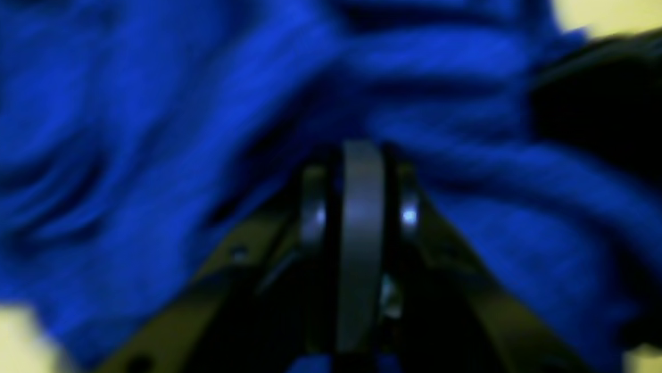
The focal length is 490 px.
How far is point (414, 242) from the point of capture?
0.282ft

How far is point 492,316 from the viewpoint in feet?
0.217

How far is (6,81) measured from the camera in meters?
0.139

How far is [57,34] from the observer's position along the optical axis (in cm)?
14.3

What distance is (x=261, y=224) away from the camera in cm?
9.3

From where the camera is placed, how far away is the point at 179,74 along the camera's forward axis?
5.58 inches

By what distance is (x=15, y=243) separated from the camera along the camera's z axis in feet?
0.436

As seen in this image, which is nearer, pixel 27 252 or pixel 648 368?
pixel 27 252

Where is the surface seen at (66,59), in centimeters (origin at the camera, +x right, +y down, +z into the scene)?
(-7.4, -3.5, 14.2)

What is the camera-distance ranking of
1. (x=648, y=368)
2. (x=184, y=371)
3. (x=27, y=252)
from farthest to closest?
(x=648, y=368), (x=27, y=252), (x=184, y=371)

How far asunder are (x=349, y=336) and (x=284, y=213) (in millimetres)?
28

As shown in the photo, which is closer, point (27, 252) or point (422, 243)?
point (422, 243)

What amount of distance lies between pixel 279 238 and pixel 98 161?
7.5 cm

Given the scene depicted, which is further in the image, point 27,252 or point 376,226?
point 27,252

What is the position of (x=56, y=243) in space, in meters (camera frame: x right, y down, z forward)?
(-0.075, 0.016, 0.137)

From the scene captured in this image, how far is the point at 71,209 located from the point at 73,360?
42 millimetres

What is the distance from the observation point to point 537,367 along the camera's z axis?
0.058 meters

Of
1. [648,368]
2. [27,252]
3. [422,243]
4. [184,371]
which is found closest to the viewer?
[184,371]

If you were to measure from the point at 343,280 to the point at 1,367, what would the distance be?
106 millimetres

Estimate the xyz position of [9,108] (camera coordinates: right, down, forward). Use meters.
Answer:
(-0.087, -0.021, 0.138)

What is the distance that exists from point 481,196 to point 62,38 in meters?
0.132

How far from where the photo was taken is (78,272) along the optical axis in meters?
0.136
